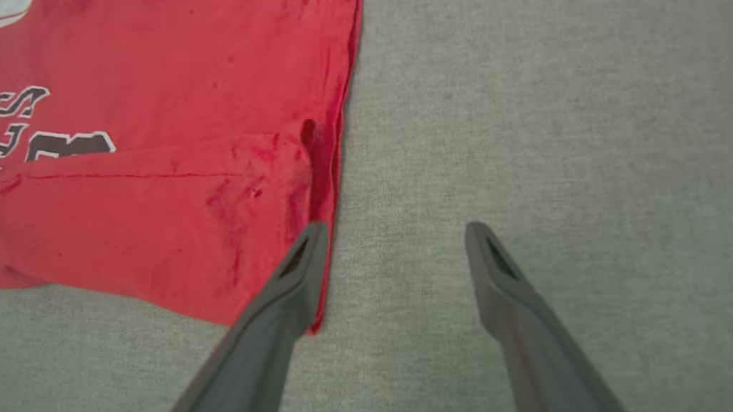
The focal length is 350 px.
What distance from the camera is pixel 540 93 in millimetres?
154

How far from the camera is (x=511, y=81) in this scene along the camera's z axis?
0.159 meters

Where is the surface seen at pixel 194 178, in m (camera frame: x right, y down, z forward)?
(-0.089, -0.015, 0.184)

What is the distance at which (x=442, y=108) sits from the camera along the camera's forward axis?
0.537 ft

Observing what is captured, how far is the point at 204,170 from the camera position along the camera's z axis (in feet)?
0.602

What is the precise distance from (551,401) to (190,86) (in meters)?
0.232

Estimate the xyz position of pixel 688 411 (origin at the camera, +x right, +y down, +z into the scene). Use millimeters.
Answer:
(115, 74, 109)

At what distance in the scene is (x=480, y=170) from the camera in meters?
0.151

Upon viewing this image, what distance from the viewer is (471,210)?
0.482ft

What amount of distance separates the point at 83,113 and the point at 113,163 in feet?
0.196

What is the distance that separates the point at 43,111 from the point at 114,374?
0.193 metres

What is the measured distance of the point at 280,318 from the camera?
7.5 cm

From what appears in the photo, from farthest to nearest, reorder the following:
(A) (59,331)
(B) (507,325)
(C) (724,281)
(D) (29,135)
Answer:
1. (D) (29,135)
2. (A) (59,331)
3. (C) (724,281)
4. (B) (507,325)

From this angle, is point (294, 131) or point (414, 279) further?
point (294, 131)

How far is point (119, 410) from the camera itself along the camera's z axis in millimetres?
174

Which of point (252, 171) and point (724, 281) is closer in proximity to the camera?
point (724, 281)

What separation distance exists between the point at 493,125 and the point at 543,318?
0.348ft

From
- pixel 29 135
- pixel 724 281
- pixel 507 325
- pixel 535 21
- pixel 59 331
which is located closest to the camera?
pixel 507 325

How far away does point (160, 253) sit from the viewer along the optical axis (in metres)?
0.180

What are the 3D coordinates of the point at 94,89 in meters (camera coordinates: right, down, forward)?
(-0.182, -0.078, 0.238)

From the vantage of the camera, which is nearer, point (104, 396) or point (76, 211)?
point (104, 396)

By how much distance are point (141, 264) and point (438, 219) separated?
0.499 feet

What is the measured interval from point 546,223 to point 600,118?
0.055 metres
